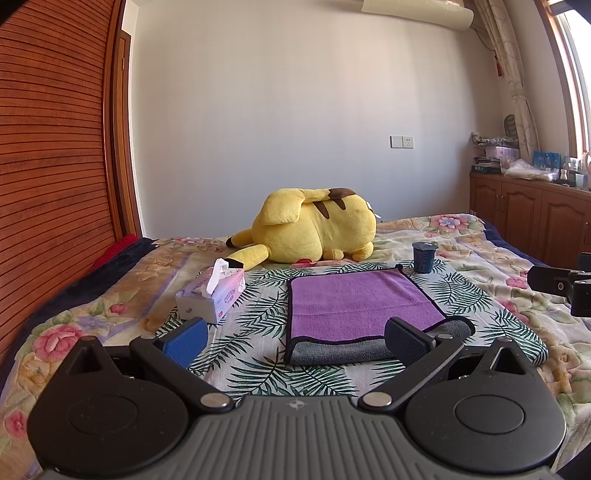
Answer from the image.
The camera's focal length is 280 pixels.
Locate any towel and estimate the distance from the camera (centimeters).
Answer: (354,299), 51.3 centimetres
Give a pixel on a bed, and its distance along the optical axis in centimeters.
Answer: (121,295), 55.2 centimetres
